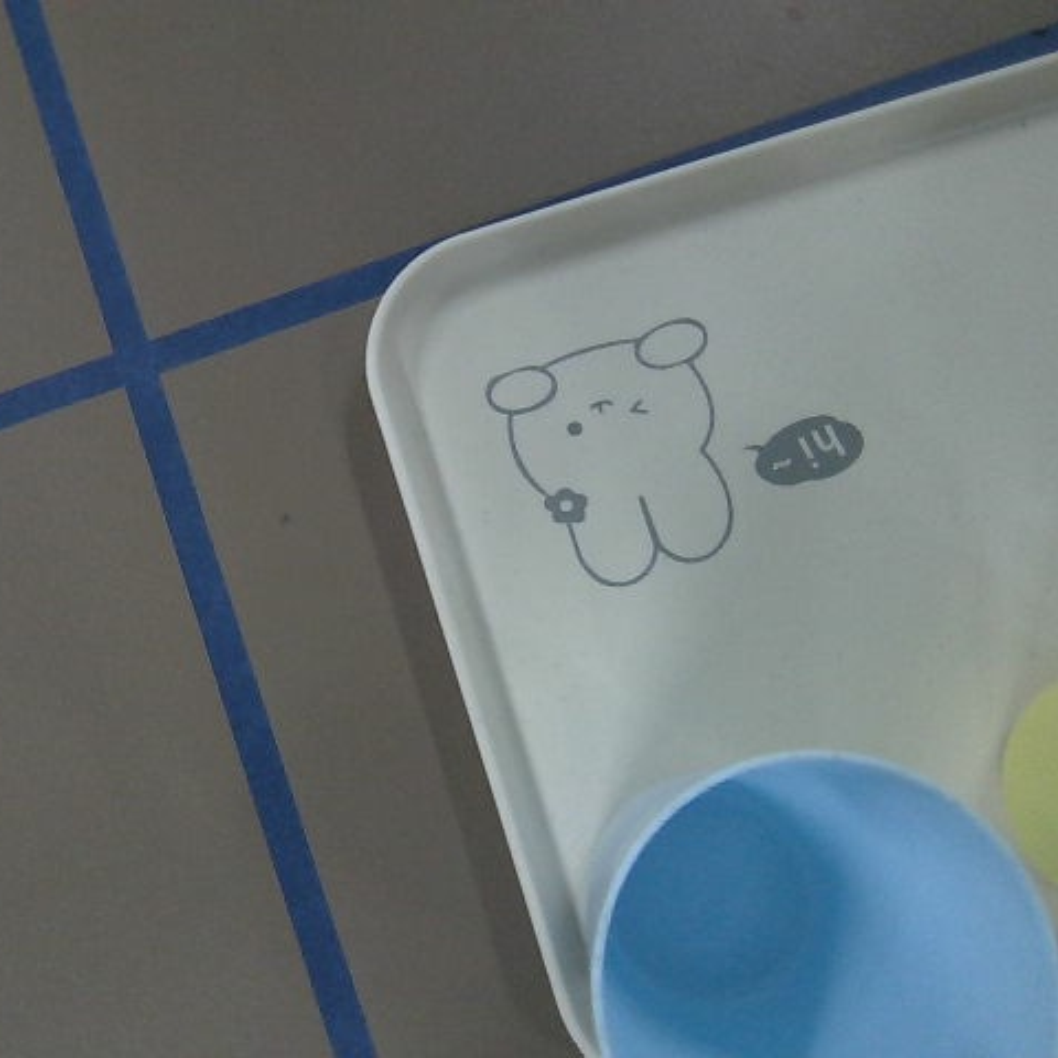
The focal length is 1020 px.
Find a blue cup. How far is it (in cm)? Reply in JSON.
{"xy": [832, 924], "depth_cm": 23.5}
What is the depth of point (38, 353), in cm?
28.1
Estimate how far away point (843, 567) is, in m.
0.26
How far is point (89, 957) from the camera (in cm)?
25.4
